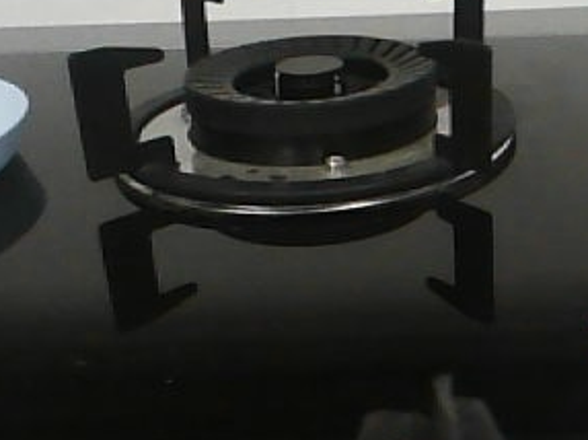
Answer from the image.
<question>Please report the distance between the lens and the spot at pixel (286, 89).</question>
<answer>43.1cm, roughly.</answer>
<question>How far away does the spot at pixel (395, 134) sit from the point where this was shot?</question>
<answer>Approximately 40.8cm.</answer>
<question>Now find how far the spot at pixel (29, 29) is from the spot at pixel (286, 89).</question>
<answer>Somewhere around 35.7cm.</answer>
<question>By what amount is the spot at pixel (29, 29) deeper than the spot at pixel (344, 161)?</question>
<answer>By about 33.3cm.</answer>
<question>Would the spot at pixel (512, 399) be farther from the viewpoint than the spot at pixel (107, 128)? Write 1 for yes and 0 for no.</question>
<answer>0</answer>
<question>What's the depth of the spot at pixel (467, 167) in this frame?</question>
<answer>It's roughly 39.1cm from the lens.</answer>
